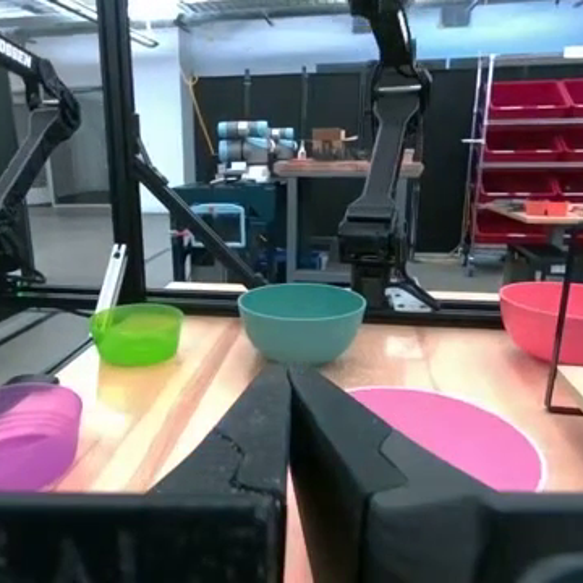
Laterally, the pink bowl at column 463, row 434 lies away from the gripper tips by one hundred fifty-one millimetres right.
Along where the gripper points, the separation between its tips and the pink bowl at column 463, row 434 is two hundred eight millimetres.
